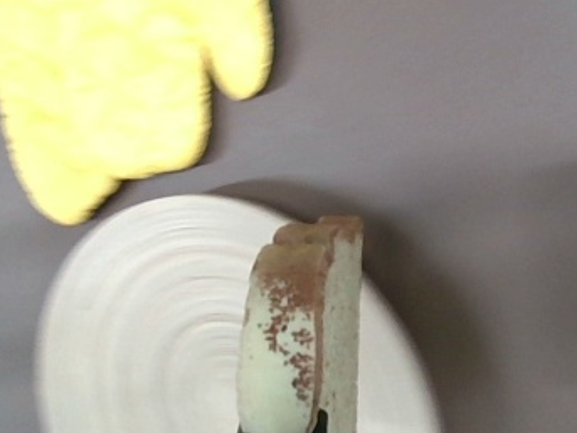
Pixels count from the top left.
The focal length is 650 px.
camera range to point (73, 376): 485 mm
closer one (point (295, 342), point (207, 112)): point (295, 342)
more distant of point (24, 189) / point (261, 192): point (24, 189)
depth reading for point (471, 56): 345 mm
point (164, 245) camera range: 427 mm
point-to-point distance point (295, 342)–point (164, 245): 298 mm
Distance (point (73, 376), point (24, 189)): 154 mm
